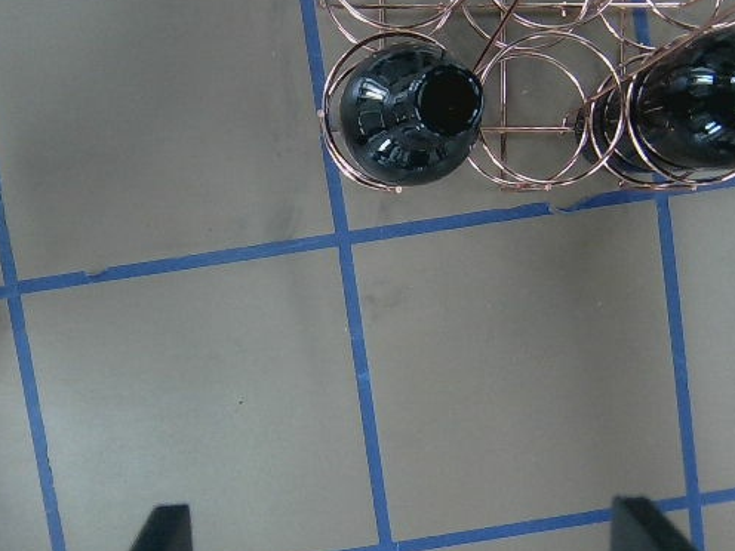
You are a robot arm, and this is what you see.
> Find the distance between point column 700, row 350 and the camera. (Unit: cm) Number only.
53.1
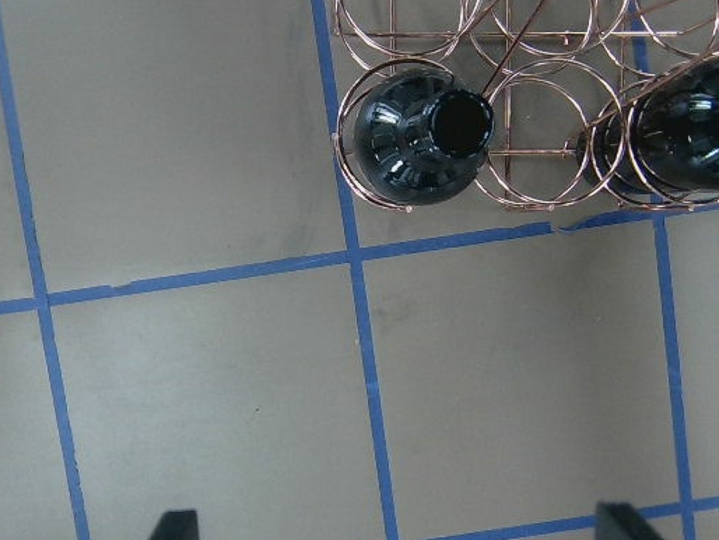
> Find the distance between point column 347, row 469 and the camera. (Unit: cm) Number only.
51.8
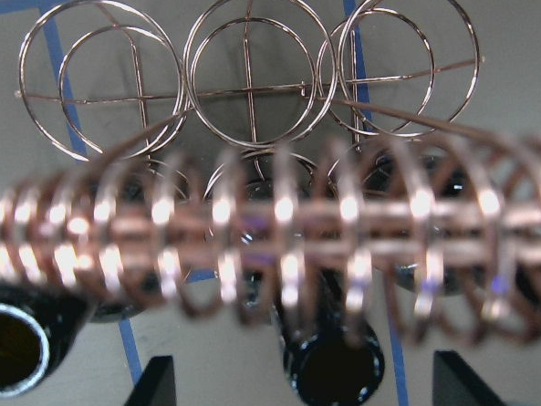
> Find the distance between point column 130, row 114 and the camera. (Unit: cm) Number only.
34.3
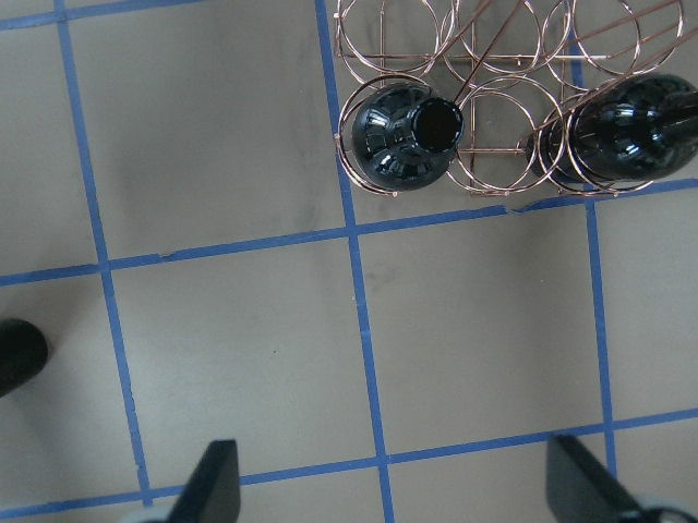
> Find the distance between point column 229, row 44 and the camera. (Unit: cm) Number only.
48.0
